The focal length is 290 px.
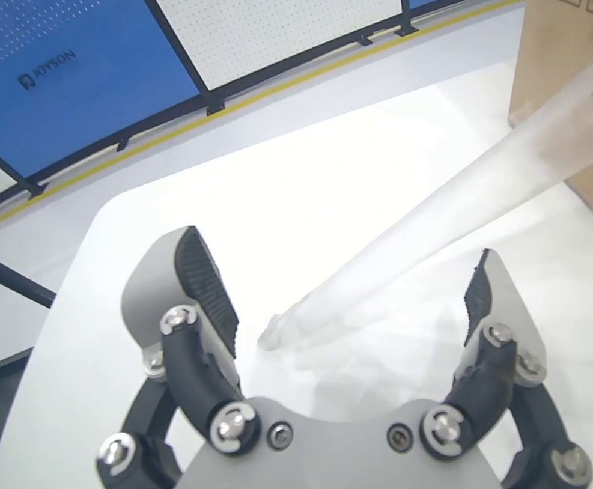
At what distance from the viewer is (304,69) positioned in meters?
1.997

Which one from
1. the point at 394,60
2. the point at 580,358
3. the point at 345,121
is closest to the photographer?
the point at 580,358

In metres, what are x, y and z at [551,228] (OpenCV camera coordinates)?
(0.161, -0.010, 0.158)

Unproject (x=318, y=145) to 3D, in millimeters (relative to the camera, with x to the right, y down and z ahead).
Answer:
(23, -106, 304)

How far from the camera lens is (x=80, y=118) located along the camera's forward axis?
1918 mm

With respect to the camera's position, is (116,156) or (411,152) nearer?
(411,152)

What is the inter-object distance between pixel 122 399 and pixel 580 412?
0.272m

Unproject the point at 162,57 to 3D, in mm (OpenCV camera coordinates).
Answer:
(-815, -1134, 1771)

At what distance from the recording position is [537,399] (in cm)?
6.8

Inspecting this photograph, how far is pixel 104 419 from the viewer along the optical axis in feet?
0.685

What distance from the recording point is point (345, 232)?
22.4 centimetres

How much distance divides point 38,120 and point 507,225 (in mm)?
2550

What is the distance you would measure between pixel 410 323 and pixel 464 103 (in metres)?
0.239

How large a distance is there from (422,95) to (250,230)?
0.782 feet

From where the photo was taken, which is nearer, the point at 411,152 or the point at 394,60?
the point at 411,152

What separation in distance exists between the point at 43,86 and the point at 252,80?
122.5 cm

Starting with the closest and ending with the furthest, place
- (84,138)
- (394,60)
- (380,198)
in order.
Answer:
(380,198) → (394,60) → (84,138)

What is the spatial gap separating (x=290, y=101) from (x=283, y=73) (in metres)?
0.469

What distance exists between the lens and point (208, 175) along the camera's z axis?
1.124 ft

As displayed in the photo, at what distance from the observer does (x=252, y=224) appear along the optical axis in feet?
0.879

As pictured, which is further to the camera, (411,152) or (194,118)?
(194,118)

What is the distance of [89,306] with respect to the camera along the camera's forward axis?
28.4 centimetres

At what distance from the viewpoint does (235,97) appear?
6.752 ft
